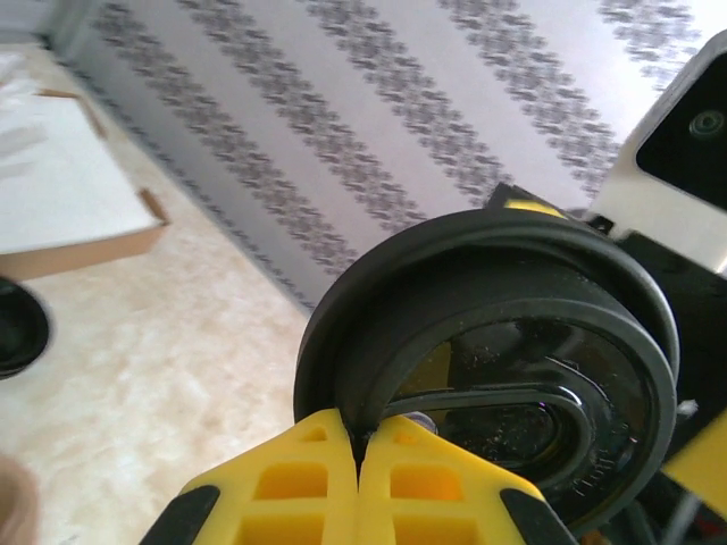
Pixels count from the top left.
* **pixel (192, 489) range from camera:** 63 mm
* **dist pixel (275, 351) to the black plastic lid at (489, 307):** 582 mm
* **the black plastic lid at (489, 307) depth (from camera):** 78 mm
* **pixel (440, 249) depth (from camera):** 86 mm
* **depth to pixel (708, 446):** 136 mm
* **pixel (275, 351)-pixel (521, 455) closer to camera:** pixel (521, 455)
